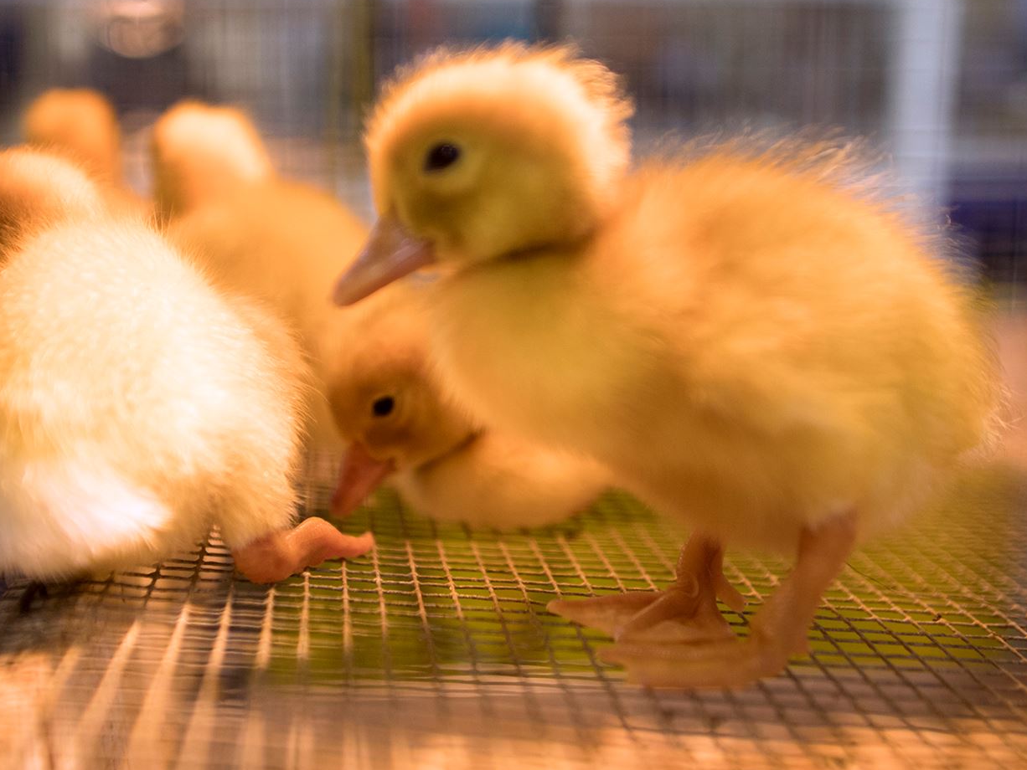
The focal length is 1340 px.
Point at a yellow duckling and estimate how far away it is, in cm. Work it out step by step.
Position in the image: (678, 331)
Endpoints: (392, 85), (895, 517)
Apparent size = √((895 - 392)² + (517 - 85)²) = 663 px
True size ≈ 10.5 cm
Depth = focal length · true size / apparent size = 1340 · 10.5 / 663 = 21.2 cm
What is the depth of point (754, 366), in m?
0.20
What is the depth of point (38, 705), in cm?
21.1
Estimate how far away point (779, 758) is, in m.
0.22
